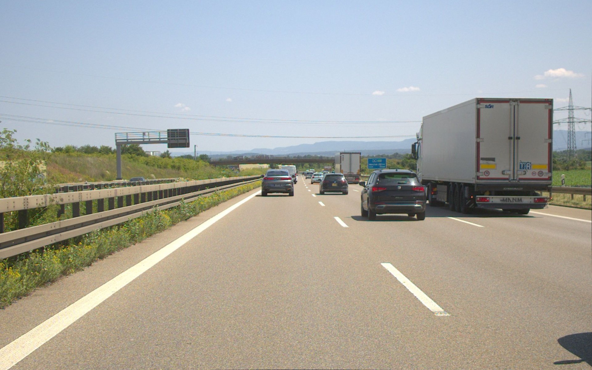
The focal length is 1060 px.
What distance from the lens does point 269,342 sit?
9.64m

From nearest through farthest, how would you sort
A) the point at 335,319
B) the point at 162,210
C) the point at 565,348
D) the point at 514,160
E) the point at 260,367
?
the point at 260,367 < the point at 565,348 < the point at 335,319 < the point at 162,210 < the point at 514,160

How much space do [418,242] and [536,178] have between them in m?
12.9

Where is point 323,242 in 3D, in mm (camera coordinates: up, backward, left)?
(-1296, -22587, -628)

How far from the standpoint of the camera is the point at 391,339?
9.66m

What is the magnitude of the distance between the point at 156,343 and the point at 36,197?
7151mm

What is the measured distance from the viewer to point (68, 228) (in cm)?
1610

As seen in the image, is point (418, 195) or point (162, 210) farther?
point (418, 195)

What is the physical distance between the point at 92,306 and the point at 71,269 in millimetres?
2960

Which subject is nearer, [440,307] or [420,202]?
[440,307]

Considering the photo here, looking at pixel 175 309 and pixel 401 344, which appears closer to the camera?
pixel 401 344

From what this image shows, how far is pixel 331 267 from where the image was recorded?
16.9 meters

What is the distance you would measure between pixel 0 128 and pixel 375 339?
8769 millimetres

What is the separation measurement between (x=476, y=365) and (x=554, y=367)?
24.2 inches

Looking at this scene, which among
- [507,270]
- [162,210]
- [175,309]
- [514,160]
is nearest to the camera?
[175,309]

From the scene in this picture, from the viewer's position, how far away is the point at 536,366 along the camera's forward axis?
8.39m

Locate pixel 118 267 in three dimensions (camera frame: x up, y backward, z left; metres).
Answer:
(-1.36, -16.89, 2.80)

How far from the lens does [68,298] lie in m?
12.6

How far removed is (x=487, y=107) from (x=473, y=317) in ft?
81.1

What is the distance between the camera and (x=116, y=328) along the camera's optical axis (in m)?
10.4

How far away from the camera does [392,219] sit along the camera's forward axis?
3097 centimetres

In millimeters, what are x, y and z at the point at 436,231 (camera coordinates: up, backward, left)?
(-1258, -26678, -3593)

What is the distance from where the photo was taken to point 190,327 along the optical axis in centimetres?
1031
